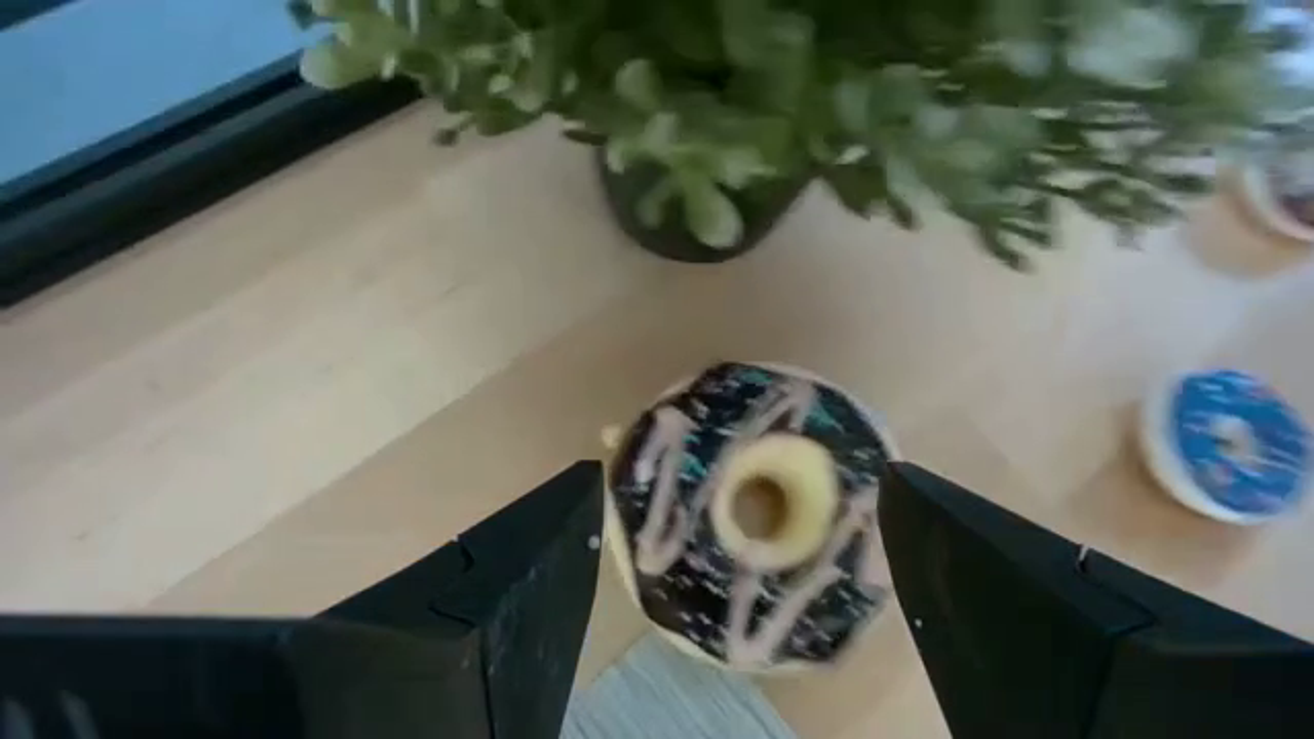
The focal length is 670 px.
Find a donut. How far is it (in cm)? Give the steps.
Position in the image: (750, 460)
Endpoints: (745, 669), (754, 364)
Apparent size = sqrt((754 - 745)^2 + (669 - 364)^2) = 305 px
Actual size: about 7.5 cm
Depth = focal length * actual size / apparent size = 670 * 7.5 / 305 = 16.5 cm
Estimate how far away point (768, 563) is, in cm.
16.1
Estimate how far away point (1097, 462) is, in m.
0.212
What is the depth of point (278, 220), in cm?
20.5
